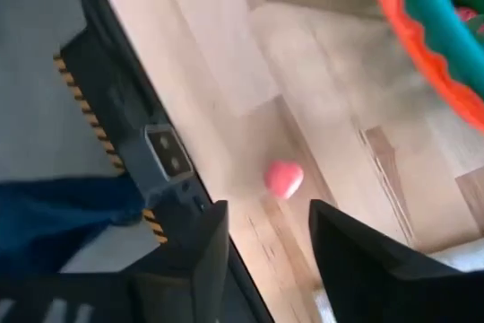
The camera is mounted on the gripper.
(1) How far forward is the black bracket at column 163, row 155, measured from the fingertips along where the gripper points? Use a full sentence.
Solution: In the gripper's forward direction, the gap from the tips to the black bracket at column 163, row 155 measures 10.3 cm.
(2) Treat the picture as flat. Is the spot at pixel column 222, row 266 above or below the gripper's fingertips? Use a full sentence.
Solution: In the picture, the spot at pixel column 222, row 266 is below the gripper's fingertips.
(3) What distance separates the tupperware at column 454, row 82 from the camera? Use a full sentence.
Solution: From the lens, the tupperware at column 454, row 82 is about 17.3 cm away.
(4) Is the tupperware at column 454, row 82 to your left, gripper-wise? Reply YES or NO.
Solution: NO
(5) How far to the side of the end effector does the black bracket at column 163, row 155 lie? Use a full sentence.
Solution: Centering the tool tip on the black bracket at column 163, row 155 calls for a sideways translation of 7.0 cm to the left.
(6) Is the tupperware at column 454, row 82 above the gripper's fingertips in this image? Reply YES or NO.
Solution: YES.
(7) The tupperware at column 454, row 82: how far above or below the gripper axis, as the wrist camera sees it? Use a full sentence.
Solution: In the wrist view, the vertical jog that puts the tool tip in line with the tupperware at column 454, row 82 is 4.0 cm up.
